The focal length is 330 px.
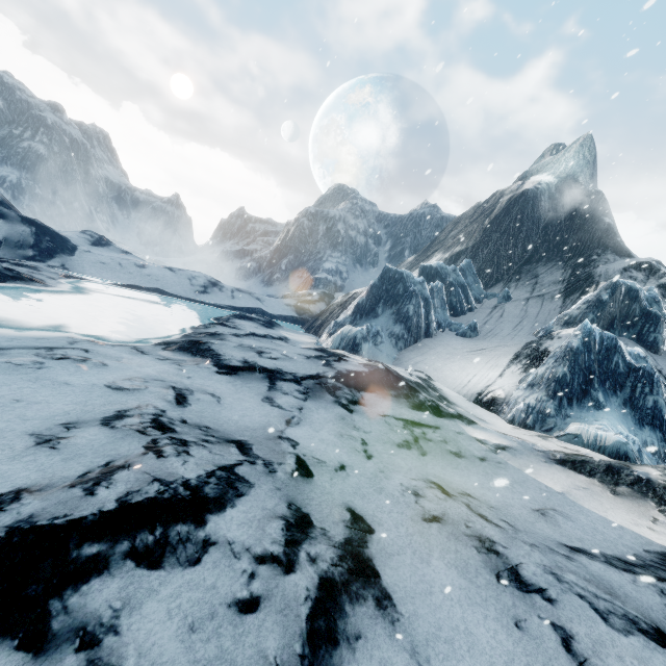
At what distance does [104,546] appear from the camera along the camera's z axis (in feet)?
10.8

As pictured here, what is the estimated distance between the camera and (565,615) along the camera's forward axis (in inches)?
173

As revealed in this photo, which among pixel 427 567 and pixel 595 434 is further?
pixel 595 434

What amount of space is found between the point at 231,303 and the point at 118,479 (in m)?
38.0

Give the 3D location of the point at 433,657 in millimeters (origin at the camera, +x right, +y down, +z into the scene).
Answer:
(1063, 3432, 3525)

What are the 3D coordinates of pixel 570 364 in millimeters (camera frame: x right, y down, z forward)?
(12061, 1610, 16891)

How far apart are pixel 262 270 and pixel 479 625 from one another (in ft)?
229

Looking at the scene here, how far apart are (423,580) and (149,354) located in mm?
10428

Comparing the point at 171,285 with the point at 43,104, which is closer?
the point at 171,285

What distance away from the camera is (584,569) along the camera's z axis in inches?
211

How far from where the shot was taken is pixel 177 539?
363cm

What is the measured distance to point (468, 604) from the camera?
4.38 metres

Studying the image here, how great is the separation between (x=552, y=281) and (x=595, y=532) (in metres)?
32.2

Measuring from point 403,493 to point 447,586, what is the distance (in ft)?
6.42

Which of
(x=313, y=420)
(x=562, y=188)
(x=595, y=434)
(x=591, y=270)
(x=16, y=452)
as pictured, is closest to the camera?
(x=16, y=452)

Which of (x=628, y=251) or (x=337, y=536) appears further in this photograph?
(x=628, y=251)

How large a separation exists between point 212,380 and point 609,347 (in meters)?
19.9

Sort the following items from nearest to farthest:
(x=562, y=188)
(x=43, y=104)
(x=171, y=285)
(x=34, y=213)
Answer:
(x=171, y=285), (x=562, y=188), (x=34, y=213), (x=43, y=104)

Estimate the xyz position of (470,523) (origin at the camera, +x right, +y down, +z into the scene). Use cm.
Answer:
(248, 344, 600)

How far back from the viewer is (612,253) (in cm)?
3309

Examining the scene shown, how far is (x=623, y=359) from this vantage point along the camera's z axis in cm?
1730

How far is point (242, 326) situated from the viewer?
2262 centimetres

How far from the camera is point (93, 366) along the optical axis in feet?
27.6
